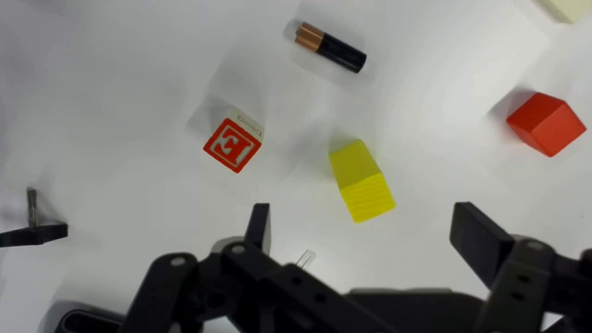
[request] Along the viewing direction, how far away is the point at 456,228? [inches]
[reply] 6.1
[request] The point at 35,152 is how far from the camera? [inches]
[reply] 9.8
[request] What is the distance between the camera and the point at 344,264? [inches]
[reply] 12.1
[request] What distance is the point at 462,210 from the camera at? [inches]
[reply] 5.8
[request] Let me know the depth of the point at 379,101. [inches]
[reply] 9.5
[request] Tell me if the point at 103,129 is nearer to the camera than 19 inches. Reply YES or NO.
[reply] YES
